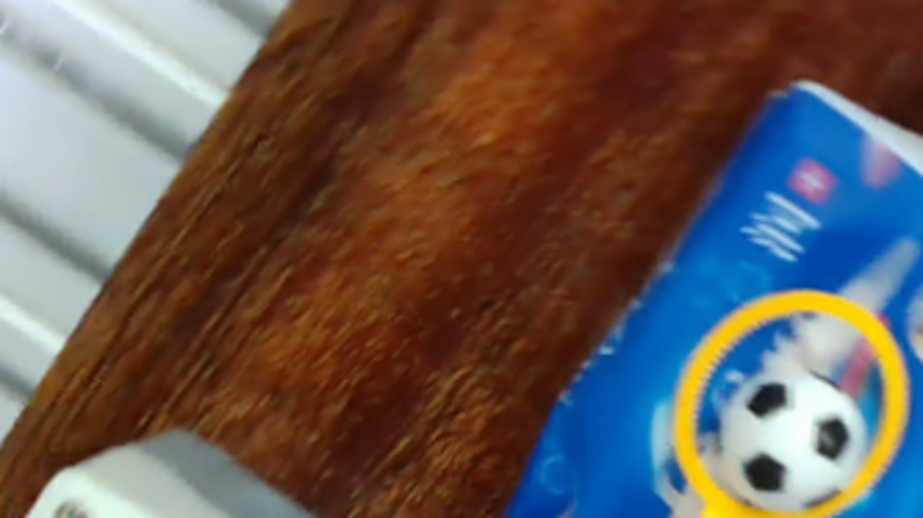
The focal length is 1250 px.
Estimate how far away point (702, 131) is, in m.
0.340
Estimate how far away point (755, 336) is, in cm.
29.9
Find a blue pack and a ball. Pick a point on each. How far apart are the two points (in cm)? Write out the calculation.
Blue pack: pixel (855, 214), depth ~ 29.8 cm
Ball: pixel (794, 439), depth ~ 29.0 cm
Offset in the image plane ~ 5.5 cm
Depth offset = 29.8 - 29.0 = 0.8 cm
Straight-line distance = sqrt(offset in the image plane**2 + depth offset**2) = sqrt(5.5**2 + 0.8**2) = 5.6 cm
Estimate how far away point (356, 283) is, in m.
0.346
